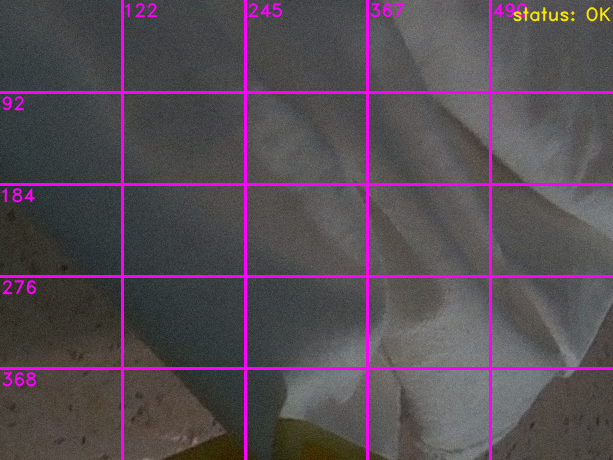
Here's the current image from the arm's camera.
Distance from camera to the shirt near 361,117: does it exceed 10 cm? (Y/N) Y
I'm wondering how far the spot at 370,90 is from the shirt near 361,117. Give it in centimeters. 0.8 cm
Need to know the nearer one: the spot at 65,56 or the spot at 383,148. the spot at 65,56
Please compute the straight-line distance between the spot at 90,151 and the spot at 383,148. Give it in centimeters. 7.5 cm
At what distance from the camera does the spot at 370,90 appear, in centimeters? 16.5 cm
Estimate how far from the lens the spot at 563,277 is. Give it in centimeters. 25.2 cm
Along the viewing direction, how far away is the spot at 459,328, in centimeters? 18.6 cm
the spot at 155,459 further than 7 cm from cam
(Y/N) Y
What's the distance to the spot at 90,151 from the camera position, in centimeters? 12.4 cm
